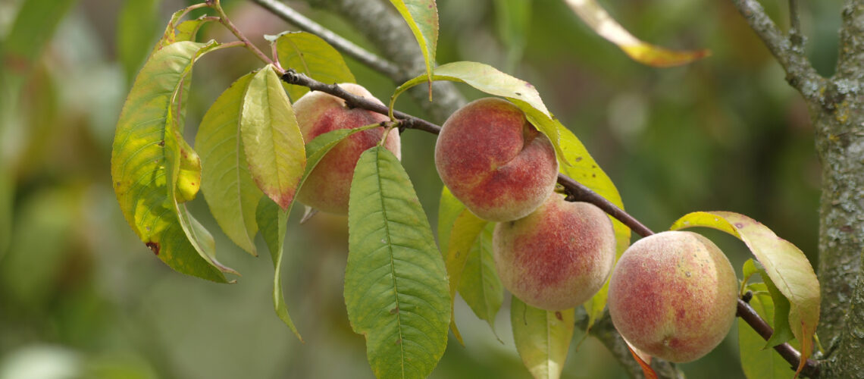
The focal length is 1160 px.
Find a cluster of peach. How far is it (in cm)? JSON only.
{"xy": [546, 225], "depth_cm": 59.9}
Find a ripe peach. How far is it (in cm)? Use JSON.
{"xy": [674, 295], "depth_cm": 56.9}
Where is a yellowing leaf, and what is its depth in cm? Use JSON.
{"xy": [775, 267], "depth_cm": 55.0}
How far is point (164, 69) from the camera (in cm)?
55.8
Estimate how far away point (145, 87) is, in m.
0.557
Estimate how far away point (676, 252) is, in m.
0.573
